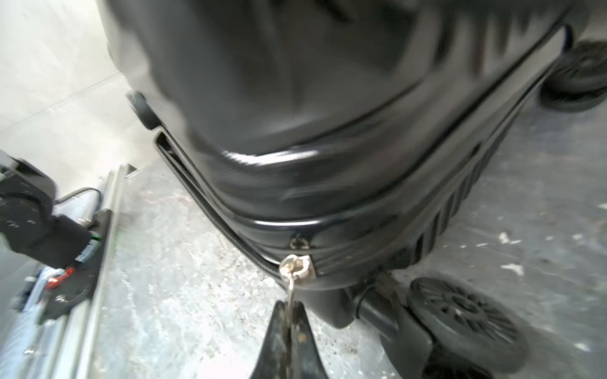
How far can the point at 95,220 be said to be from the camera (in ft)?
1.30

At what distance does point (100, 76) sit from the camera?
49.6 cm

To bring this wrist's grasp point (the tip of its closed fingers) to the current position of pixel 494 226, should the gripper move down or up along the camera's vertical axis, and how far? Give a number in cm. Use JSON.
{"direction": "up", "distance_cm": 2.1}

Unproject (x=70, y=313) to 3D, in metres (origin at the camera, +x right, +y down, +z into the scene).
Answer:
(-0.294, 0.151, 0.278)

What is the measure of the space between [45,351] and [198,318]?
0.20m

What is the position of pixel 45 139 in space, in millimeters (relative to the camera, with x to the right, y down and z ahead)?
(-573, -107, 488)

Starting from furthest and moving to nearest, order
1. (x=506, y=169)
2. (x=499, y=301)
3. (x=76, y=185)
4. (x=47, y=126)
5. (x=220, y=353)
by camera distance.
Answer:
(x=76, y=185) → (x=47, y=126) → (x=506, y=169) → (x=220, y=353) → (x=499, y=301)

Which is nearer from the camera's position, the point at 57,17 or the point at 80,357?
the point at 80,357

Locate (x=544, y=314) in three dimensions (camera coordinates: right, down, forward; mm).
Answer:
(163, 76, 138)

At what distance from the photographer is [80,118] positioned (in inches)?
19.88

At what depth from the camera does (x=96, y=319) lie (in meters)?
0.26

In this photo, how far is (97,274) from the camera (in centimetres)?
30.9

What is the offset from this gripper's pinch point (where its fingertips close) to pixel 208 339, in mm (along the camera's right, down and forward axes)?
(-81, 79, 102)

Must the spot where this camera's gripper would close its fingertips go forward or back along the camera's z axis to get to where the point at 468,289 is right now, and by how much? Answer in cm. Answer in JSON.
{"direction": "forward", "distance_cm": 6.4}

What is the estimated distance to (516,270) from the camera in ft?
0.52

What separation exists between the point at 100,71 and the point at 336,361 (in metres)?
0.70

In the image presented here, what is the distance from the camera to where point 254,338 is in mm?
184

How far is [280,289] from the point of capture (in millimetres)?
207

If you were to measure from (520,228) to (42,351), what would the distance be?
0.51 m

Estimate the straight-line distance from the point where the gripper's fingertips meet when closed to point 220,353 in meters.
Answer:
0.14

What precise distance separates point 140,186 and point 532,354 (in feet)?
1.94

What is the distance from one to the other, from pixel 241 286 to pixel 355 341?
0.395ft

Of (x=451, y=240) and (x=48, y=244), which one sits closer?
(x=451, y=240)

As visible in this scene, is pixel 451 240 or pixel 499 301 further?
pixel 451 240

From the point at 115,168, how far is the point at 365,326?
0.70m

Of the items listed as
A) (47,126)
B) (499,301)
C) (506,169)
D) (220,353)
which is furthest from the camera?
(47,126)

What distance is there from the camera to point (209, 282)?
0.24m
